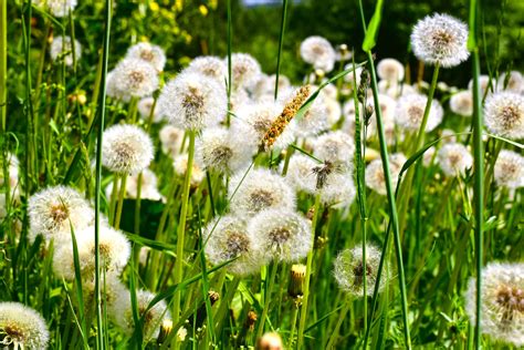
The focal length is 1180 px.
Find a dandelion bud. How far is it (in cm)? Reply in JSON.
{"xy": [296, 280], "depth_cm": 72.1}
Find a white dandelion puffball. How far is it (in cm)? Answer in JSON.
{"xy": [87, 254], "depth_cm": 70.4}
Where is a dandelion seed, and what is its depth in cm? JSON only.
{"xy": [192, 101], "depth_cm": 73.8}
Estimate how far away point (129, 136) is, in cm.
81.3
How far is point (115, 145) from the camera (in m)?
0.803
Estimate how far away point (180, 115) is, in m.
0.737
